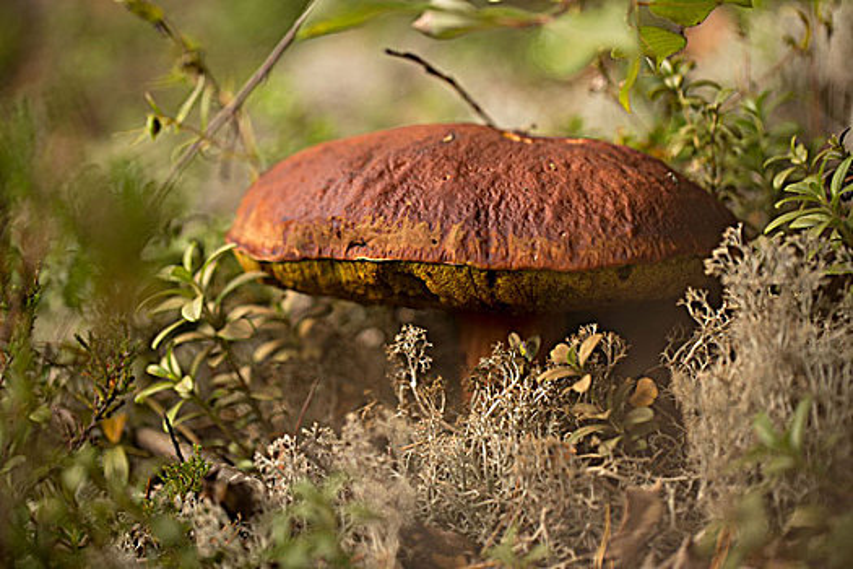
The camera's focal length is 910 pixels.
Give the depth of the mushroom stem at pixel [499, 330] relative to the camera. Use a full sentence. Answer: From the viewpoint of this photo, the mushroom stem at pixel [499, 330] is 24cm away.
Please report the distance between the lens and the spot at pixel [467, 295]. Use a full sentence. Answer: The estimated depth of the spot at pixel [467, 295] from the camera is 21cm.
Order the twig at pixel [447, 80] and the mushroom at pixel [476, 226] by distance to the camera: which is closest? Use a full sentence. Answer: In this photo, of the twig at pixel [447, 80] and the mushroom at pixel [476, 226], the one closer to the camera is the mushroom.
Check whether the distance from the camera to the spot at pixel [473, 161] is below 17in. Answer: Yes.
